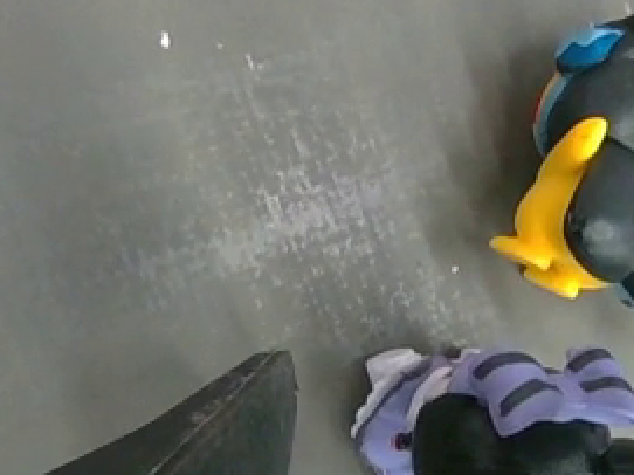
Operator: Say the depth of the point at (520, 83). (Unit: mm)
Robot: 201mm
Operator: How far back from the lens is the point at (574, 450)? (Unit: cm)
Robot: 14.6cm
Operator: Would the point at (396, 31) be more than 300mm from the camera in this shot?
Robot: no
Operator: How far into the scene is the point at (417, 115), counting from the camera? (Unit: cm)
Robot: 19.1cm
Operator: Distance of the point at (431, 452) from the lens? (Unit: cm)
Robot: 15.3cm
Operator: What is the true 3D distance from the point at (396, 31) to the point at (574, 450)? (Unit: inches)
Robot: 3.7in
